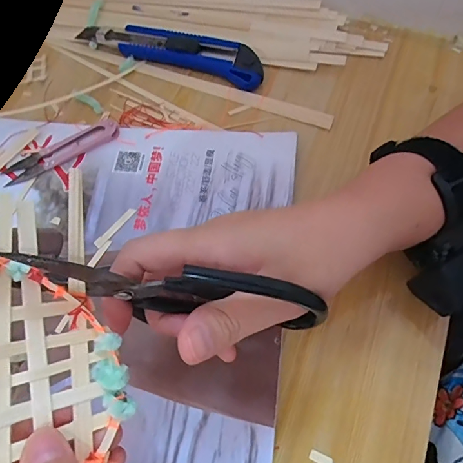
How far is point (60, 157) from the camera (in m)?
0.337
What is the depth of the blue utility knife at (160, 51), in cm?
38.2
